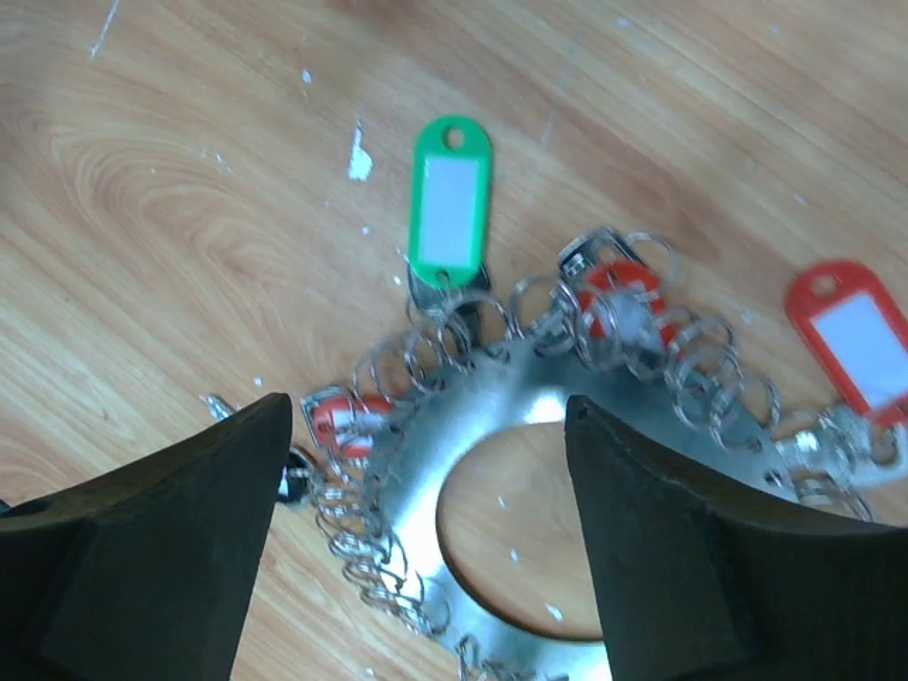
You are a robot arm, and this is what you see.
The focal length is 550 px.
Q: right or left: where does the green tag located at (x=451, y=159) have to go to get to the red tag located at (x=840, y=305)?
A: right
Q: With the red tag located at (x=840, y=305) as the fixed target, is the green tag located at (x=451, y=159) moved down or up in the image?
A: down
Q: Would 0.1 metres of travel straight ahead put the fingertips further forward than the green tag located at (x=451, y=159)? Yes or no?
A: yes
